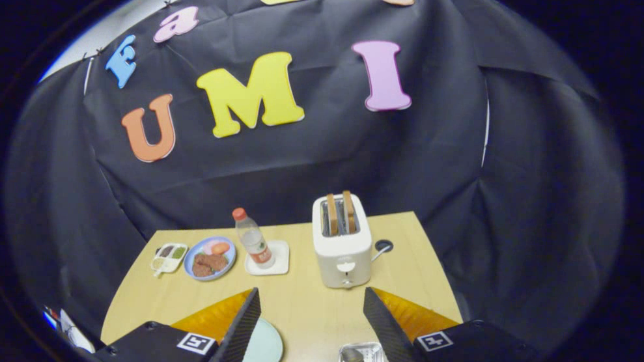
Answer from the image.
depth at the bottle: 20 inches
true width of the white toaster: 5 inches
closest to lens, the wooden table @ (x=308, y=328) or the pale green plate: the pale green plate
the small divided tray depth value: 24 inches
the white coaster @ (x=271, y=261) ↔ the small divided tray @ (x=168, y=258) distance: 16 inches
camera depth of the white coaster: 23 inches
